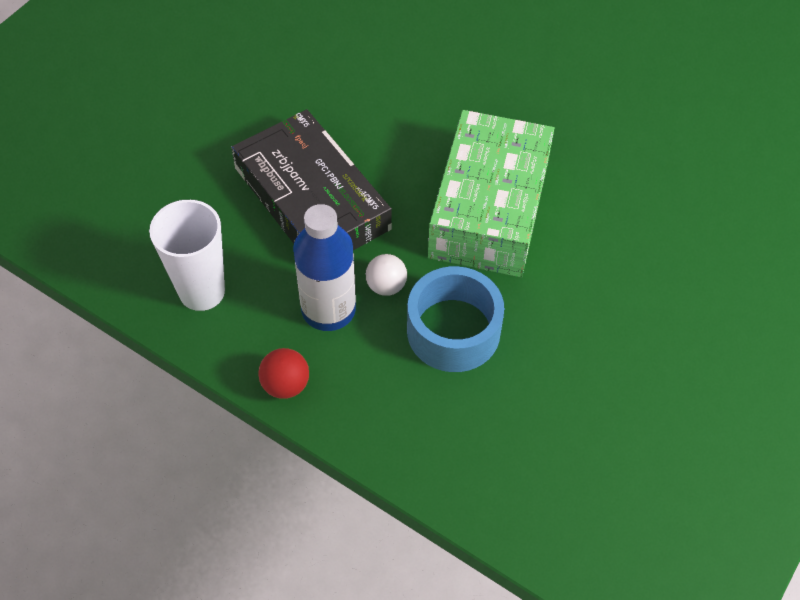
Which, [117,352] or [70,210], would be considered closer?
[70,210]

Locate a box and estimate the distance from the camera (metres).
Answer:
(490,193), 1.145 metres

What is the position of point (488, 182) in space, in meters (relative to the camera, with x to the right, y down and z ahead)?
(0.093, -0.123, 1.153)

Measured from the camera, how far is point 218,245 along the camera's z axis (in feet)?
3.494

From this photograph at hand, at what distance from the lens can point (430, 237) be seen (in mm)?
1144

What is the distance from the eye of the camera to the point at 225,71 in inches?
52.00

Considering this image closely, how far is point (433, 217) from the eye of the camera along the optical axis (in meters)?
1.128

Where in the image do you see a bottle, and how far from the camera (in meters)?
(325, 270), 1.036 meters

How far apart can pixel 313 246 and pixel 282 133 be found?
242mm

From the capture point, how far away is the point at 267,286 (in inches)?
45.55

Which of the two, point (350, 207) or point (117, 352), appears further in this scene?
point (117, 352)

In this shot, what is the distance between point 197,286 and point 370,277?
0.174 m

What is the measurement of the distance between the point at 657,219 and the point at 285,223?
406 mm

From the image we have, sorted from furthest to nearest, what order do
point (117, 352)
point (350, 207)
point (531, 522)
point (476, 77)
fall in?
point (117, 352) → point (476, 77) → point (350, 207) → point (531, 522)

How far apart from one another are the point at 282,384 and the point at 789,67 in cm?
74.1

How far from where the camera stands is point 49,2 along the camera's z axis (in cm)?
138.1

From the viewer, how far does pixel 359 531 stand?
1910mm

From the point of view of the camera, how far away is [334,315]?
3.624 feet

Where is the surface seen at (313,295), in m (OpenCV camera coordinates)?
(-0.084, -0.004, 1.075)
